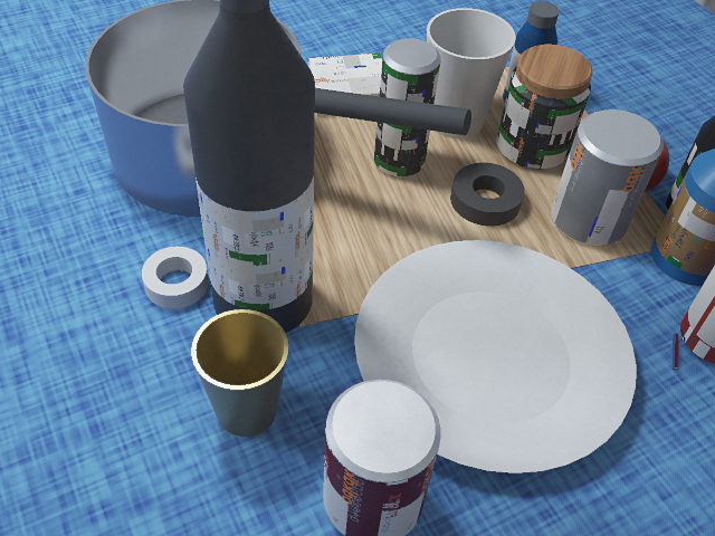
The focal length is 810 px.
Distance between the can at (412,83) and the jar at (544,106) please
Best guess: 13.7 cm.
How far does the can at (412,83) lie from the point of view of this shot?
73.2 cm.
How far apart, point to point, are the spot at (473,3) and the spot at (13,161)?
It's about 59.5 cm.
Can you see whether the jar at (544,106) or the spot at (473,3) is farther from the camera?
That would be the spot at (473,3).
